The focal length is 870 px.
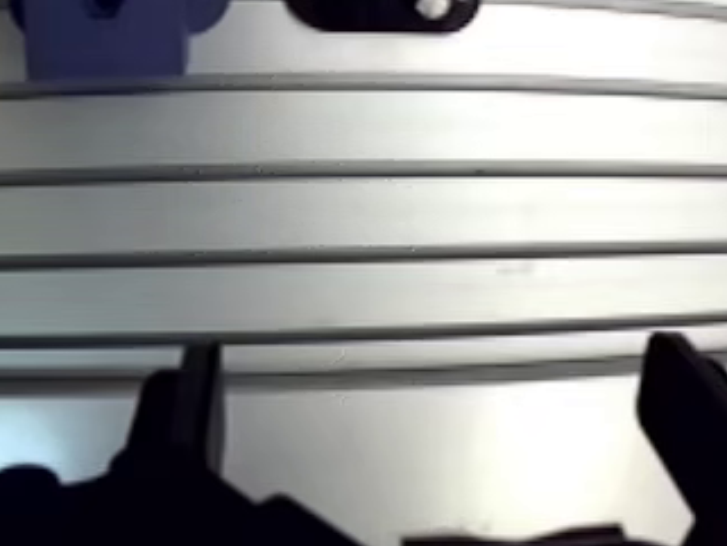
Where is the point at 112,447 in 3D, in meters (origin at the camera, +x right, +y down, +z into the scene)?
(-0.153, 0.108, 0.512)

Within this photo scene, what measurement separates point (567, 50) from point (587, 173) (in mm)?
76

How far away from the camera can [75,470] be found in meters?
0.514

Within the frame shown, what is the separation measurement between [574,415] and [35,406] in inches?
13.43

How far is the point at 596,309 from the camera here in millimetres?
540

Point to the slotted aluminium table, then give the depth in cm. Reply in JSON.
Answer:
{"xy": [349, 211], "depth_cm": 49.5}

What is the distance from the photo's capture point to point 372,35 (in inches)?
18.19

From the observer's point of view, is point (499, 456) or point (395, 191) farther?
point (499, 456)

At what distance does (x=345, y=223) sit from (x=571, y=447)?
0.219 metres

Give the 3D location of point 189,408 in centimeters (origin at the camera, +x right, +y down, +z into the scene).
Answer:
(-2.8, 2.2, 13.7)

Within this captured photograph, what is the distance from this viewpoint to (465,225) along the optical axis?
0.508 meters

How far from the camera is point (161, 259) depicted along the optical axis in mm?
491

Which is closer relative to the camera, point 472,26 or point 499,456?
point 472,26

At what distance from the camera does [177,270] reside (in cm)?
49.1

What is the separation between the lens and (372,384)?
1.733 feet

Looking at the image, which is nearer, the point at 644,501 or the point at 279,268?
the point at 279,268

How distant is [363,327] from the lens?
20.57 inches

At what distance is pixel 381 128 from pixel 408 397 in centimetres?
16.6
